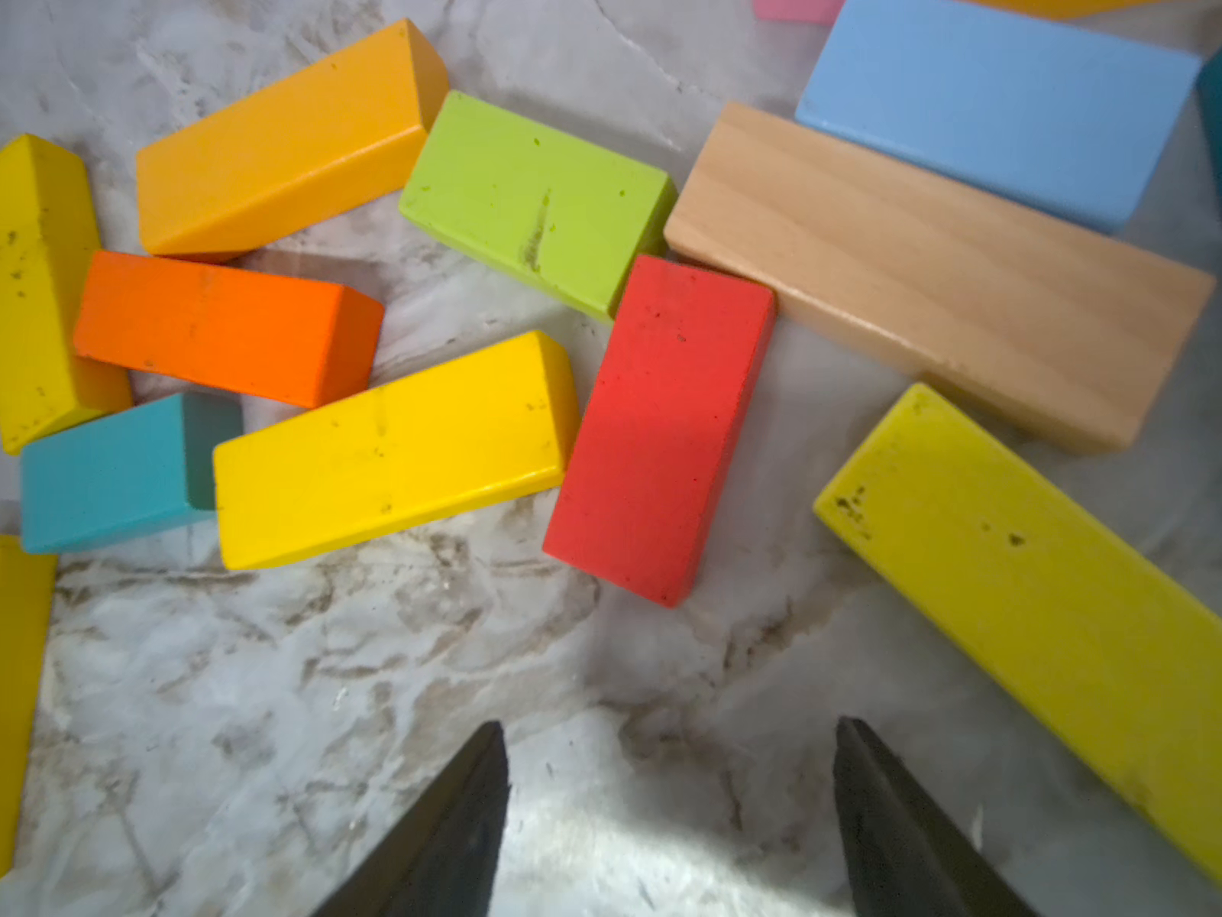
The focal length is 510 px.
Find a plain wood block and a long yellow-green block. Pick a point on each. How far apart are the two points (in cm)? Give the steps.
Plain wood block: pixel (935, 269), depth ≈ 9.1 cm
Long yellow-green block: pixel (1101, 634), depth ≈ 8.1 cm
Gap across the image ≈ 6.1 cm
Depth gap = 9.1 − 8.1 = 1.0 cm
Total distance = √(gap across the image² + depth gap²) = √(6.1² + 1.0²) = 6.2 cm
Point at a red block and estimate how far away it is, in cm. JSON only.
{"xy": [662, 428], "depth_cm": 10.0}
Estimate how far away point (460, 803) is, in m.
0.075
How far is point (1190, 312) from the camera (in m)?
0.081
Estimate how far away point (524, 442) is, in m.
0.107
